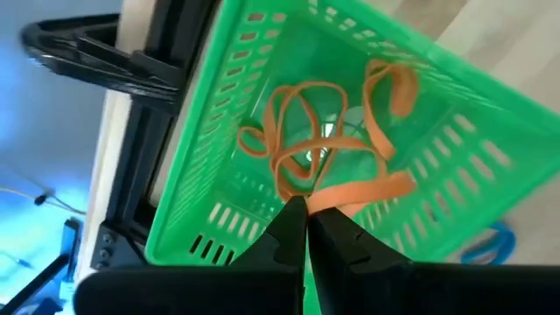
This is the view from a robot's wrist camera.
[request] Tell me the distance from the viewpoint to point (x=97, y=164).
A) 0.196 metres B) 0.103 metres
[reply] A
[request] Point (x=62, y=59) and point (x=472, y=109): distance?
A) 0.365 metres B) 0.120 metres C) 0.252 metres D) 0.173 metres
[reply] D
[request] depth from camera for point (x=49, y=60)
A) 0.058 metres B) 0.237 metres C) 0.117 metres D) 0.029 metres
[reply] C
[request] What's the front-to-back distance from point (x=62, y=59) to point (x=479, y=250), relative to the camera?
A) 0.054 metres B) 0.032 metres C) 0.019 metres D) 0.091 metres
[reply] A
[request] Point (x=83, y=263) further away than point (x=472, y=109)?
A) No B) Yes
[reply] B
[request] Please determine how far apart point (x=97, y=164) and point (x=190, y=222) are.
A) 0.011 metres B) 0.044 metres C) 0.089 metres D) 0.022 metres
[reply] C
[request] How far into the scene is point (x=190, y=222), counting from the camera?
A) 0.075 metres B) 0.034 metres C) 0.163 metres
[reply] C
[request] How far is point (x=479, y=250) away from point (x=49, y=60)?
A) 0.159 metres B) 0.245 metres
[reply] B
